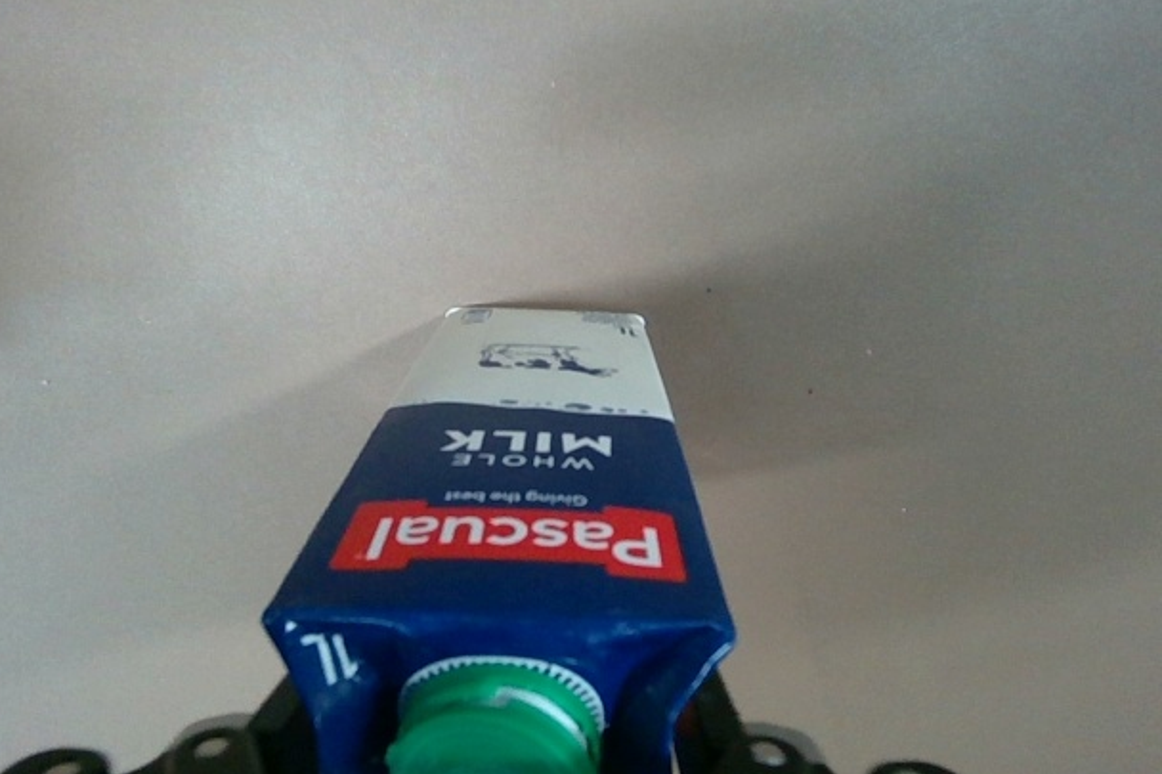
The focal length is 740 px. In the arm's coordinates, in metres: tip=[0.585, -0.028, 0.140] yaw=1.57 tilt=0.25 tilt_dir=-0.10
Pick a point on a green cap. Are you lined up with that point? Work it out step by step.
Green cap: at (494, 757)
Where the gripper would land: (538, 452)
Offset right in the image ~ 0.004 m
Offset up in the image ~ 0.035 m (measured parallel to the ground, though from here the point appears below the landing spot)
Image right, in the arm's axes = (cos(yaw), sin(yaw)) = (cos(1.57), sin(1.57)) = (0.001, 1.000)
Image up, in the arm's axes = (-sin(yaw), cos(yaw)) = (-1.000, 0.001)
Move = offset right * image right + offset up * image up = 0.004 * (0.001, 1.000) + 0.035 * (-1.000, 0.001) = (-0.035, 0.004) m
New position = tip + move = (0.585, -0.028) + (-0.035, 0.004) = (0.550, -0.024) m
Length of the move = sqrt((-0.035)**2 + 0.004**2) = 0.035 m
Lined up (within 0.02 m)? 0.035 >= 0.02, so no
